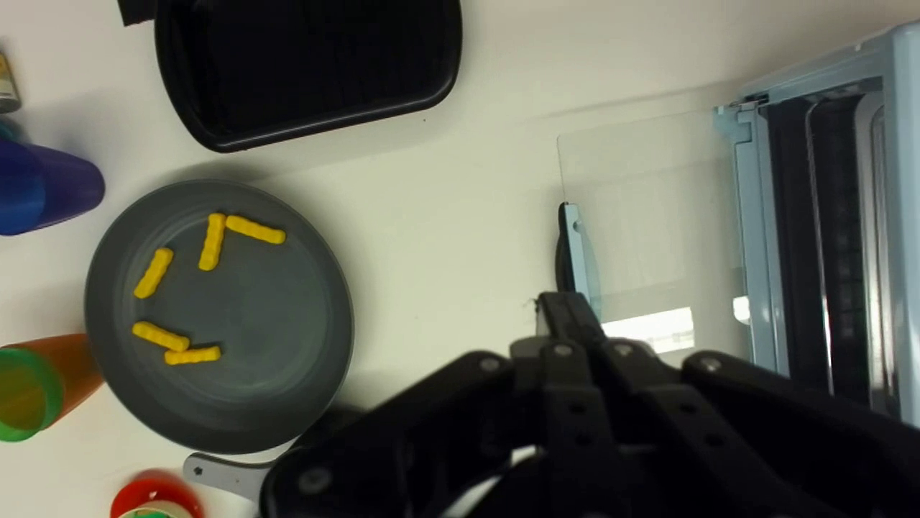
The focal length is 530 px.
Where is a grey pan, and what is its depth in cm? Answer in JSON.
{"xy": [263, 306], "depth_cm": 48.8}
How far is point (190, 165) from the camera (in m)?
0.48
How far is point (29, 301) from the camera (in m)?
0.52
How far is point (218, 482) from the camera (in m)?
0.45
